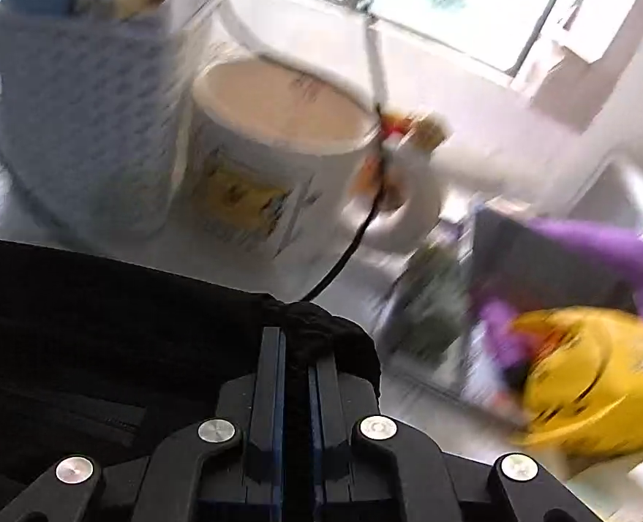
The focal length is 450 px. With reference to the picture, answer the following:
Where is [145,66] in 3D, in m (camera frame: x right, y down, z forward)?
(-0.070, -0.077, 0.158)

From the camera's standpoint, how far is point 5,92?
0.155m

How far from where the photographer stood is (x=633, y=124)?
5.180 feet

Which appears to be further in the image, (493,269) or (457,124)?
(457,124)

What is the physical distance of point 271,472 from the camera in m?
0.067

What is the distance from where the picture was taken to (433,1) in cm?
155.1

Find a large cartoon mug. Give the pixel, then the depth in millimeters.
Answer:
(276, 158), 185 millimeters

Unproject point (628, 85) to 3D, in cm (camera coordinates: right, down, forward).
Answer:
(132.9, -71.1, 148.8)

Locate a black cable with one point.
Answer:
[352, 246]

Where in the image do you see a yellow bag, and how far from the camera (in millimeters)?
(613, 377), 161 millimeters

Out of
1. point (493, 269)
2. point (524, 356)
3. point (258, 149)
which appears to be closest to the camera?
point (258, 149)

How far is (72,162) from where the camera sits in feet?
0.599

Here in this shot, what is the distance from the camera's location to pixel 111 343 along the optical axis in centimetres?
13.6

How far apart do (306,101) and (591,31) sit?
193.0 centimetres

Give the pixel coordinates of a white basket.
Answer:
(93, 107)

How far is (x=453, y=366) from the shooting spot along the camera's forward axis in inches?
8.39

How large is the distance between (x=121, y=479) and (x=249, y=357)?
86mm

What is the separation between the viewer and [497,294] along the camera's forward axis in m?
0.241

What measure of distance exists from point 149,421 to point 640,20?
2051 mm

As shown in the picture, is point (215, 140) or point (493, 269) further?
point (493, 269)

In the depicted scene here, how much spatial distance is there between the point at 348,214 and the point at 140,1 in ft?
0.511
